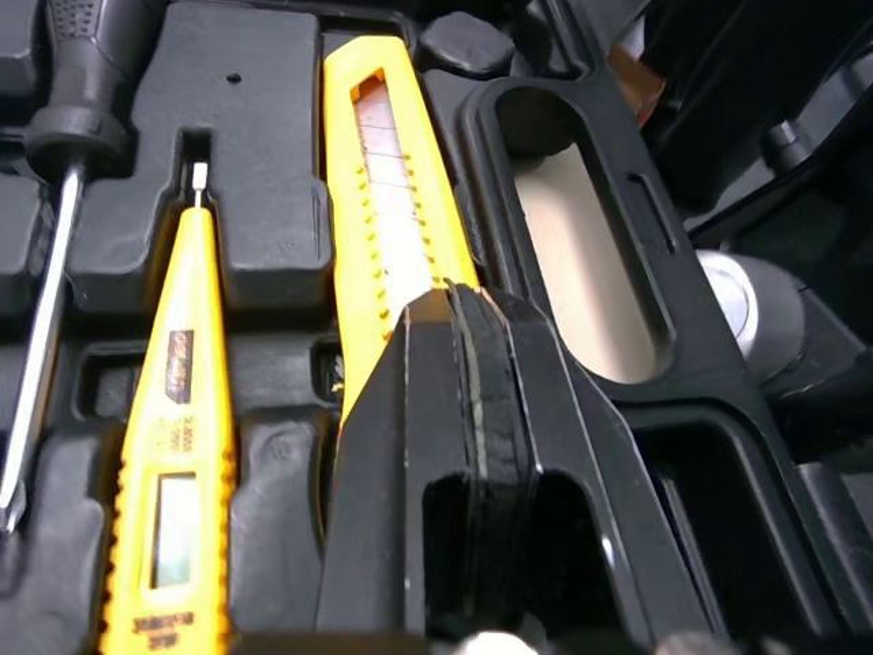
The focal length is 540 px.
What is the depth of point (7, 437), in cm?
8.4
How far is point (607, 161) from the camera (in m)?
0.13
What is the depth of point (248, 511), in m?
0.08
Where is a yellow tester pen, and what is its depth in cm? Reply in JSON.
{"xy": [169, 450], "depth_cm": 8.6}
